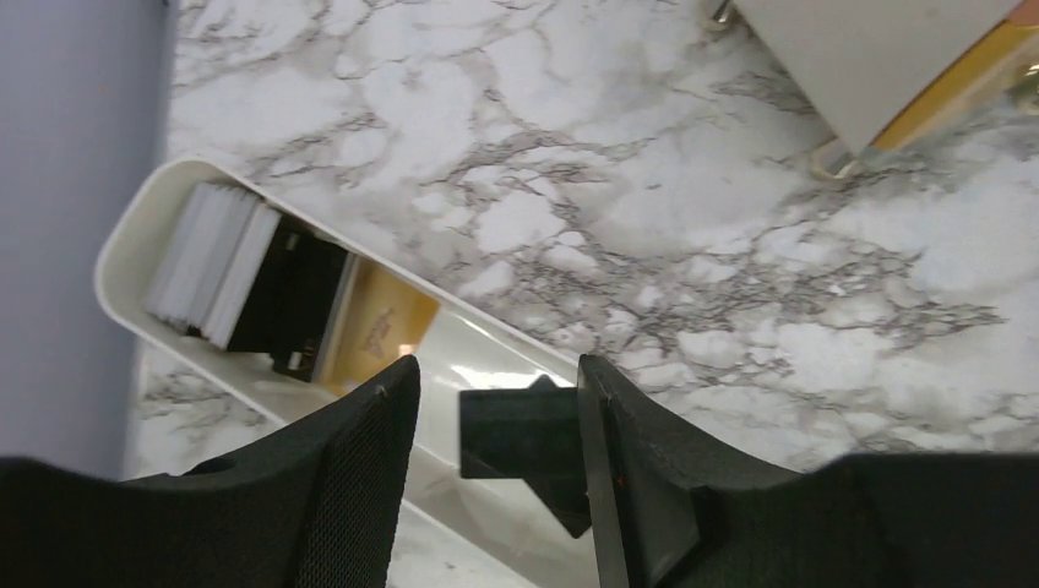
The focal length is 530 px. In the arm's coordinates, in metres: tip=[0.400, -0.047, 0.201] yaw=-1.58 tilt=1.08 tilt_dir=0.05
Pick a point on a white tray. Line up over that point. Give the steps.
White tray: at (474, 354)
Going straight down, the gripper lands at: (543, 389)
Error right in the picture ≈ -0.044 m
Error up in the picture ≈ 0.023 m
Picture right, in the arm's axes = (cos(yaw), sin(yaw)) = (cos(-1.58), sin(-1.58)) = (-0.009, -1.000)
Picture up, in the arm's axes = (-sin(yaw), cos(yaw)) = (1.000, -0.009)
Move = error right × picture right + error up × picture up = -0.044 × (-0.009, -1.000) + 0.023 × (1.000, -0.009) = (0.023, 0.044) m
Goal = tip + move = (0.400, -0.047) + (0.023, 0.044) = (0.423, -0.003) m
Length of the move = √(0.023² + 0.044²) = 0.050 m
Lined up before the move (within 0.02 m)? 0.050 ≥ 0.02, so no
